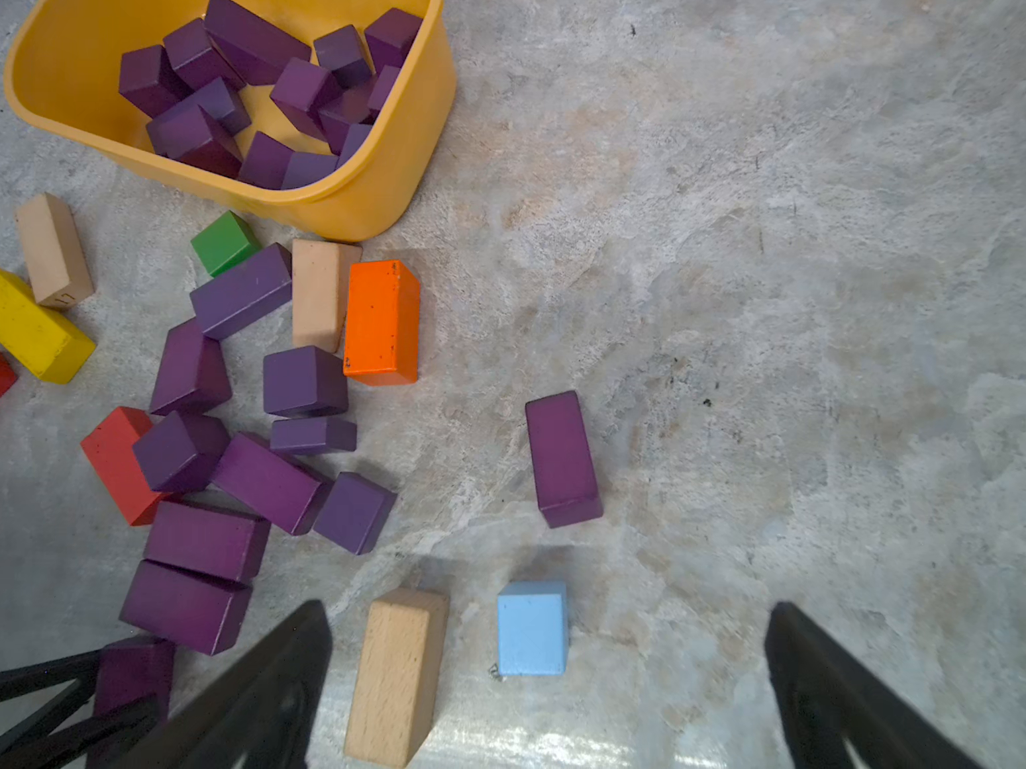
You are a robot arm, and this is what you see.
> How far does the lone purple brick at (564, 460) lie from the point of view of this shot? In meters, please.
0.240 meters
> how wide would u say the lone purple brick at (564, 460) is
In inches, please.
1.2 inches
